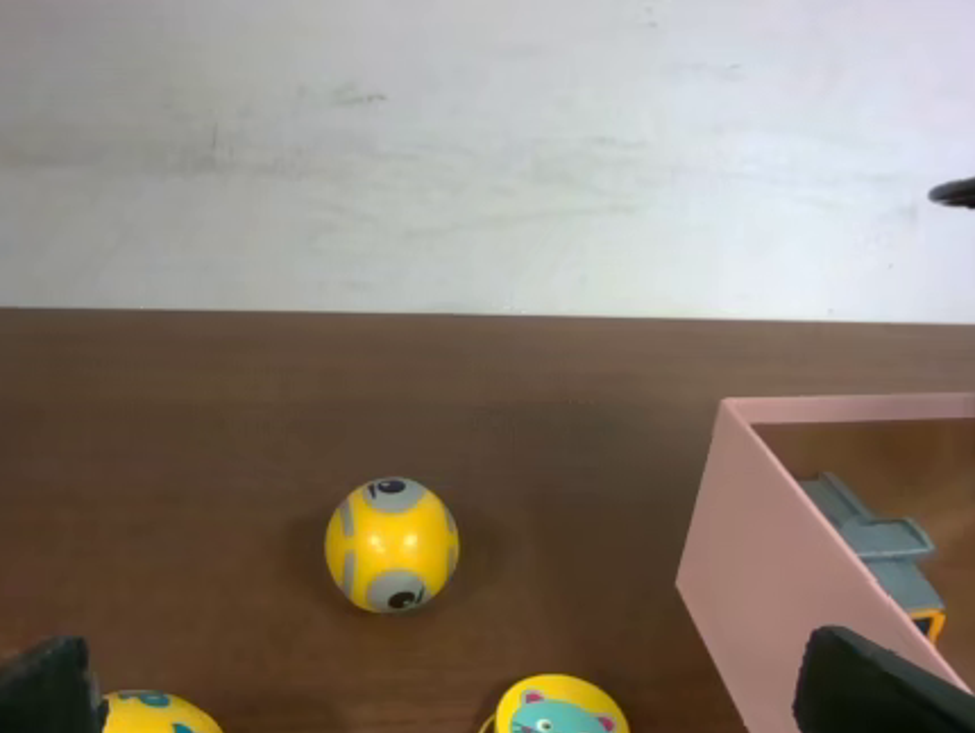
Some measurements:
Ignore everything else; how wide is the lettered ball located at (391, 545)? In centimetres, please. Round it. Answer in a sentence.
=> It measures about 6 centimetres.
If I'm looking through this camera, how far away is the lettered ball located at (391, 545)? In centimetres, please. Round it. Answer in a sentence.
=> The camera is 30 centimetres from the lettered ball located at (391, 545).
